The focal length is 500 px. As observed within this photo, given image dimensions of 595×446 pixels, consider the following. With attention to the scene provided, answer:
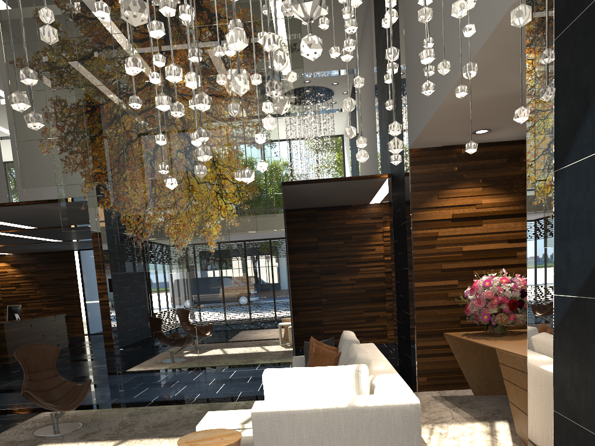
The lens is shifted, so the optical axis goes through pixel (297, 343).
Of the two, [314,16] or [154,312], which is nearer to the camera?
[314,16]

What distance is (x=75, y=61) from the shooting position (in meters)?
6.06

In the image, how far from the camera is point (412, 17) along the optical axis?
4997 millimetres

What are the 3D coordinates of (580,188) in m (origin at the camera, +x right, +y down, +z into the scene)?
(1.16, -0.64, 2.05)

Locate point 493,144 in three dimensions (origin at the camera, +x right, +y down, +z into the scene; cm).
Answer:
(217, -220, 555)

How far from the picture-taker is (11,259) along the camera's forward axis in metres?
16.2

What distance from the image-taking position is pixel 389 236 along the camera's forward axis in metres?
9.94

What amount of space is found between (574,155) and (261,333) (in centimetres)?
556

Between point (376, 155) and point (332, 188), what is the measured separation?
1.08 meters

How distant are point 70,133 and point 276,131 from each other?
2.66m

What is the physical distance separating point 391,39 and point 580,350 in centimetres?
151

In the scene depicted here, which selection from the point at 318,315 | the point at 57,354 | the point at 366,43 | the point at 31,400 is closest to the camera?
the point at 31,400

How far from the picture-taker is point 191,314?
24.1 feet

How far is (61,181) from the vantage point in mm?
6264

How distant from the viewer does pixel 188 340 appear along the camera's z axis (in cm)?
740

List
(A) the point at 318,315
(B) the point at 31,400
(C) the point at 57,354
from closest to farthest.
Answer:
(B) the point at 31,400 < (C) the point at 57,354 < (A) the point at 318,315

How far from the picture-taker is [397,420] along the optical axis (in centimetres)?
302

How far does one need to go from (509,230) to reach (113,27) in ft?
17.3

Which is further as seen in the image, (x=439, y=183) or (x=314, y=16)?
(x=439, y=183)

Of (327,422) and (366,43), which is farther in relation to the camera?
(366,43)

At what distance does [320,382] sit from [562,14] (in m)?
2.22

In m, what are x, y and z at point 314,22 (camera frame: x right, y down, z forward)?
(0.23, -4.32, 6.75)

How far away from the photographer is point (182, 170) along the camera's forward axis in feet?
20.3
